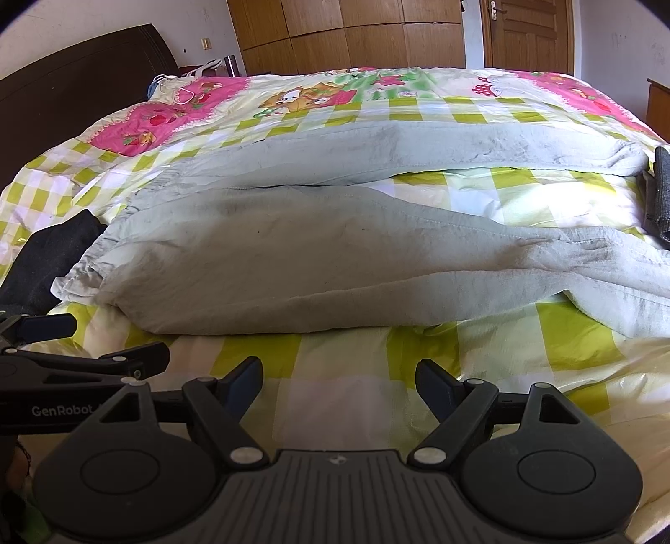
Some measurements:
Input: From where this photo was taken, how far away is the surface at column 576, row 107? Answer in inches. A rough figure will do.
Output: 19 inches.
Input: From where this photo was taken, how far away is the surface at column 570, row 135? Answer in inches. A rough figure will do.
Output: 14 inches.
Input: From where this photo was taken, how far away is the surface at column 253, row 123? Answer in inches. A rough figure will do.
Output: 24 inches.
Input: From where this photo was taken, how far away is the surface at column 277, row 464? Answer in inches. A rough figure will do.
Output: 2 inches.
